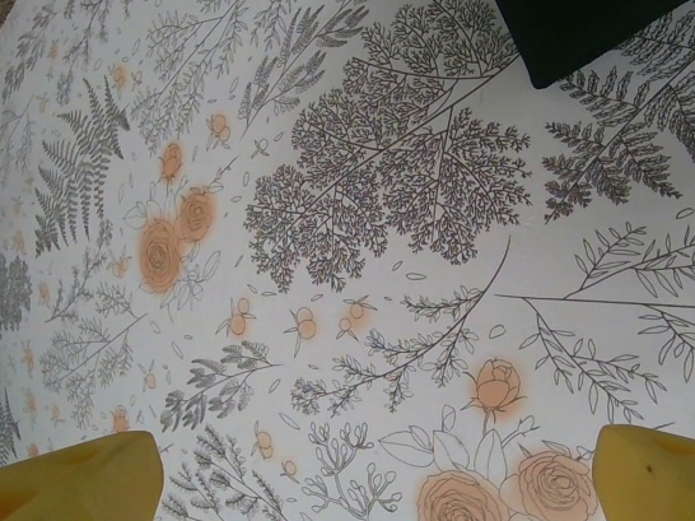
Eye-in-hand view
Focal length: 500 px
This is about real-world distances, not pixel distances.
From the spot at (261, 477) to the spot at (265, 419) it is 0.030m.
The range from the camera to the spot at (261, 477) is 0.254m.
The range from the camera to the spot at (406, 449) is 0.203m.
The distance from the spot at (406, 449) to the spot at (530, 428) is 0.054m.
